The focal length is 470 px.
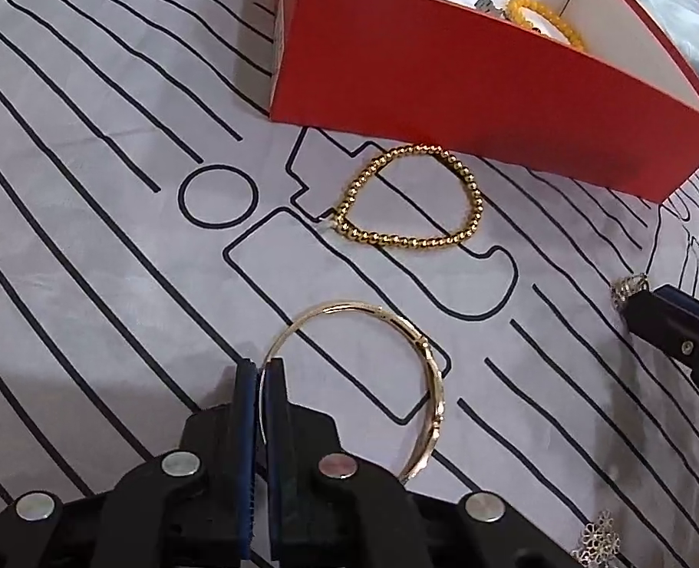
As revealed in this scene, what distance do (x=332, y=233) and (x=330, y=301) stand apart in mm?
24

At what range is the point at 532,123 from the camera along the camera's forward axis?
0.569 ft

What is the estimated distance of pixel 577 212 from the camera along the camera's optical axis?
0.652 feet

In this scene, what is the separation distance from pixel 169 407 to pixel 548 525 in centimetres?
12.8

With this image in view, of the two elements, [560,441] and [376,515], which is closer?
[376,515]

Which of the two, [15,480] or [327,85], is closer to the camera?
[15,480]

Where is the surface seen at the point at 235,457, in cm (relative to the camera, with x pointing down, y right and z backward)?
(3.3, -2.0, -8.3)

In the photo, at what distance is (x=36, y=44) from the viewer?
0.149m

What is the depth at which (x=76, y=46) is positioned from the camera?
0.155 metres

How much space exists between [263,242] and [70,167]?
0.070 m

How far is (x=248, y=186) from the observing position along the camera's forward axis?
151 mm

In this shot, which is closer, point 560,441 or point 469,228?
point 560,441

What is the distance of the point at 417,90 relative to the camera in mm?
158

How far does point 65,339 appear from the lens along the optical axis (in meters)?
0.111

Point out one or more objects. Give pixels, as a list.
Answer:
- thin gold bangle [364,381]

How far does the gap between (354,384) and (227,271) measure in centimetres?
5.0

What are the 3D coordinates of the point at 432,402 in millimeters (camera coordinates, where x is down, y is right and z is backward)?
(36, 26, -141)

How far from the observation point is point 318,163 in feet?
0.543
